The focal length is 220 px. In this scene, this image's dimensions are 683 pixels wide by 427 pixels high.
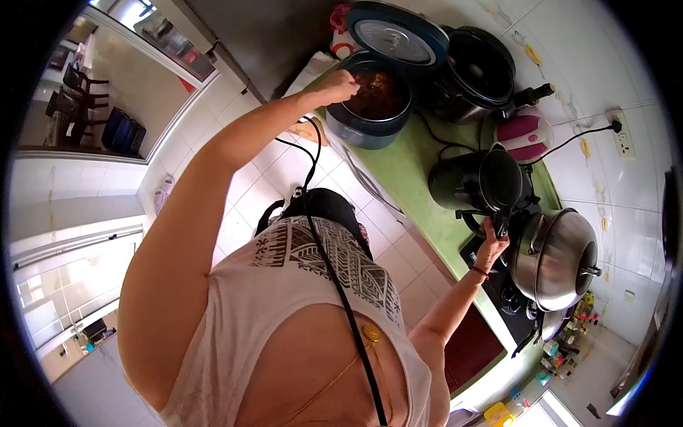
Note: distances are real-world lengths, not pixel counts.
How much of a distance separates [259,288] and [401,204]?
52.5cm

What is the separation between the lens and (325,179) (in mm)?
1283

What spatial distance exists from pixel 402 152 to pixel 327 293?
1.719ft

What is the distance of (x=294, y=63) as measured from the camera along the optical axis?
899 mm

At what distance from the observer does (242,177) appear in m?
1.22

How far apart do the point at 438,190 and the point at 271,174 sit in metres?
1.04

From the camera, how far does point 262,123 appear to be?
11.03 inches

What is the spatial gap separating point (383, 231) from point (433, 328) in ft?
3.24

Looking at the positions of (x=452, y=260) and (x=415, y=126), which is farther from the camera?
(x=452, y=260)

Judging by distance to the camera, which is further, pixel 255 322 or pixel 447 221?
pixel 447 221

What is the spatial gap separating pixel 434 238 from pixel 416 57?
1.659 ft

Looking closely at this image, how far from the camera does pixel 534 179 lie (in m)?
0.61

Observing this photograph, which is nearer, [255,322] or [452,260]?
[255,322]

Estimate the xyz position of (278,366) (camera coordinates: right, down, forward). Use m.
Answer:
(-0.046, 0.100, 0.121)

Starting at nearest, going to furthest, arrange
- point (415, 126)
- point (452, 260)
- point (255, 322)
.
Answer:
point (255, 322)
point (415, 126)
point (452, 260)

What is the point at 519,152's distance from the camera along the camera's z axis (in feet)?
1.51

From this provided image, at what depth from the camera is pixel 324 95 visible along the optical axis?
1.065 feet

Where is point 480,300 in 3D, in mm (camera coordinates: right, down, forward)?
(494, 287, 654)

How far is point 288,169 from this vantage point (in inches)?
50.68

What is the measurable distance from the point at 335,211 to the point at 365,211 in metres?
0.85

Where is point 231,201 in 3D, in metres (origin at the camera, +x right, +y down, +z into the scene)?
(-0.746, -0.129, 1.298)

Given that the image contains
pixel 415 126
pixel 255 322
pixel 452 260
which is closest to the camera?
pixel 255 322

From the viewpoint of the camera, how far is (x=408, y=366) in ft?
0.62
